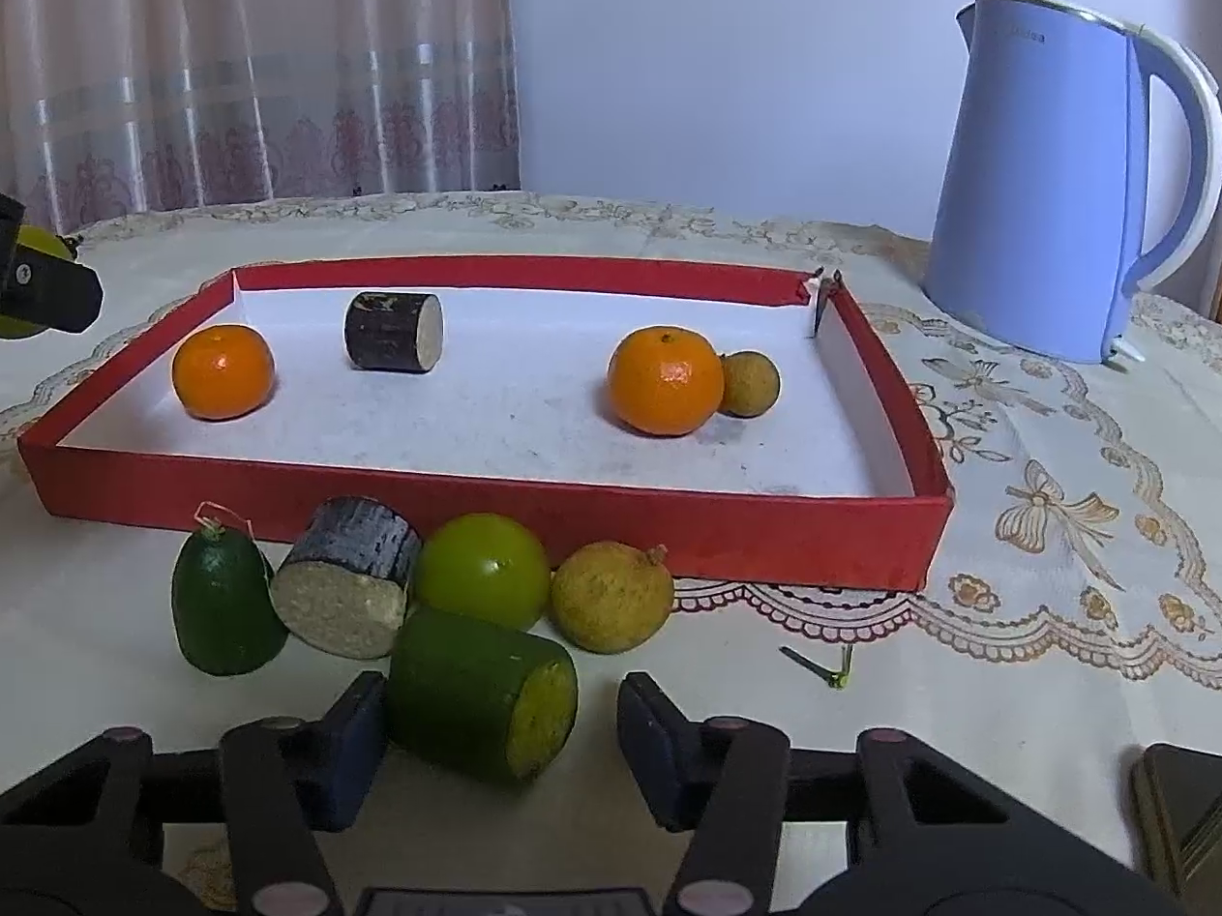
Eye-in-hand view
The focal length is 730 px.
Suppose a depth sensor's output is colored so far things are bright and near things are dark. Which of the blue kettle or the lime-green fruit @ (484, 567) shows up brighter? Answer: the blue kettle
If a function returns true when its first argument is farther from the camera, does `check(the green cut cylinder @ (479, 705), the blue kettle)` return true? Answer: no
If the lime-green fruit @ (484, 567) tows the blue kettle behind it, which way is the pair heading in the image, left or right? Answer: left
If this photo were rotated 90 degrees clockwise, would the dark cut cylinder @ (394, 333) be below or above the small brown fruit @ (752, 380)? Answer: above
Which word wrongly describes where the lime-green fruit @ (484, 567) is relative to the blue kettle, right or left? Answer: right
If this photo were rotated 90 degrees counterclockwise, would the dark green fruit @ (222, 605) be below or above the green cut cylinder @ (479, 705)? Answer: below
